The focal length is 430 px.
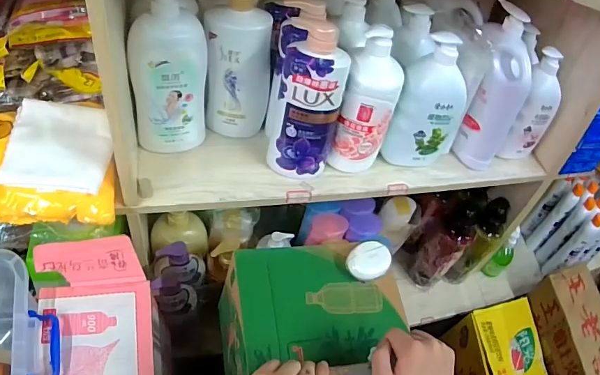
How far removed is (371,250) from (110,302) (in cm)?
35.5

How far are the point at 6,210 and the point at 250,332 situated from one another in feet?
1.18

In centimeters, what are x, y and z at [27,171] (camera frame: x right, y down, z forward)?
(-35.6, -2.1, 48.5)

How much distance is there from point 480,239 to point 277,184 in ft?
1.77

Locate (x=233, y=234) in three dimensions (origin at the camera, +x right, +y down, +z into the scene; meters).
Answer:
(-0.119, 0.083, 0.759)

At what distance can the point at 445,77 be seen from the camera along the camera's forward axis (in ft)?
1.96

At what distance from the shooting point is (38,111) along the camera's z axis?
526 millimetres

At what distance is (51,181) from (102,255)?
0.12 meters

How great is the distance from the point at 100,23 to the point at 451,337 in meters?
1.00

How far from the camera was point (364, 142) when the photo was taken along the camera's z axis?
62.5 cm

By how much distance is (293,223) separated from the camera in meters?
0.96

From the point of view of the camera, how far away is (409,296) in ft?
3.30

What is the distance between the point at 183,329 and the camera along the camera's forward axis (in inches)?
29.50

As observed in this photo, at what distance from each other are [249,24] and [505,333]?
2.964 feet

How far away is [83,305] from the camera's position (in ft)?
1.66

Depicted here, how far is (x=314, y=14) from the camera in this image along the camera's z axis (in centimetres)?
54.6

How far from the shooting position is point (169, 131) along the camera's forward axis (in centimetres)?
60.2

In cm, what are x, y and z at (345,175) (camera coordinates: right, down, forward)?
(7.3, -1.9, 69.1)
